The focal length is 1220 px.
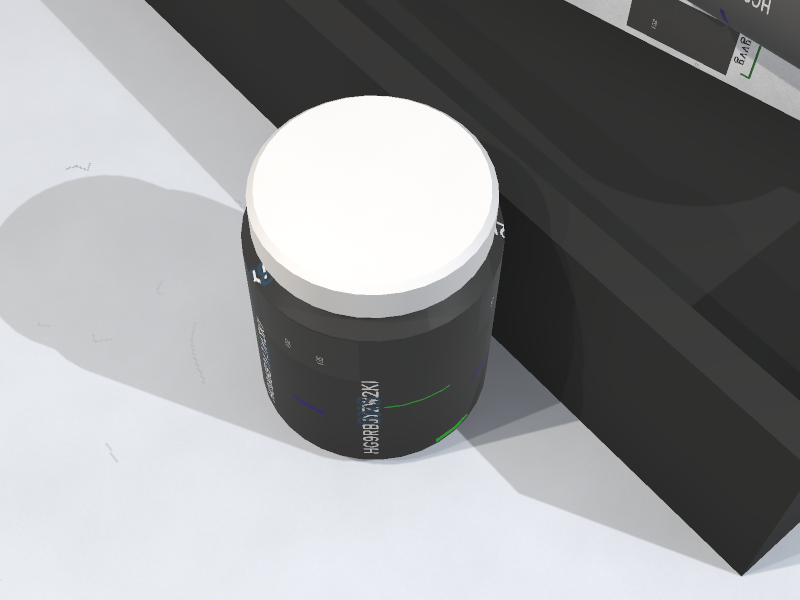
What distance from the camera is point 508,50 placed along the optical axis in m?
0.49

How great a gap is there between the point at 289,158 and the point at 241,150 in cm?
13.4

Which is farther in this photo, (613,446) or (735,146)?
(735,146)

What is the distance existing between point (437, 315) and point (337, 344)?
28mm

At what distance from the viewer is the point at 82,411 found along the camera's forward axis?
0.41 m

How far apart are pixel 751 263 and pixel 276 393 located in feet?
0.58

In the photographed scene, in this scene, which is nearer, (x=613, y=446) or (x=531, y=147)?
(x=613, y=446)

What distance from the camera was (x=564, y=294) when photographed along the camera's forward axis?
1.199 ft

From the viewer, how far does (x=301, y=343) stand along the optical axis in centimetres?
34.1

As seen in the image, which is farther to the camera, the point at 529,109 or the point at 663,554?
the point at 529,109

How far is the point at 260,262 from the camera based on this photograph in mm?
339

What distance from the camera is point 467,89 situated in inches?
18.96

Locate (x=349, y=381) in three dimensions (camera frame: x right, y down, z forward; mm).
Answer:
(-14, 23, 349)

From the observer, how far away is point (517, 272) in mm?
382

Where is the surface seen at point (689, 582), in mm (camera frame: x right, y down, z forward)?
(89, 87, 375)

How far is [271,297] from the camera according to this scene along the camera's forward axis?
335 mm

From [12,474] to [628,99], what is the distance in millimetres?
267
